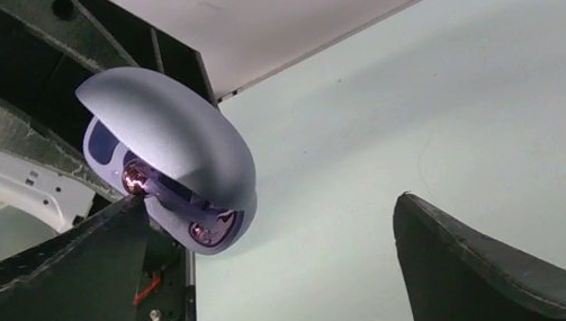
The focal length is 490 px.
> I want to know how far the spot at x=213, y=272 is from the camera. No need to be exact.
roughly 602 mm
> Depth estimate for the spot at x=82, y=55, please. No need to be exact.
roughly 172 mm
> Next, the distance between the spot at x=461, y=310 and the spot at x=279, y=8. No need to be exact.
roughly 706 mm
> Which would the camera see as farther away: the spot at x=451, y=268 or the spot at x=279, y=8?
the spot at x=279, y=8
> I need to know which of the spot at x=100, y=81 and the spot at x=388, y=208 is farther from the camera.
the spot at x=388, y=208
> Can you tell how far the spot at x=461, y=310 is from the camera? No need to be exact.
roughly 99 mm
> How far from the spot at x=451, y=268 is the spot at x=388, y=208? No need to be exact.
roughly 441 mm
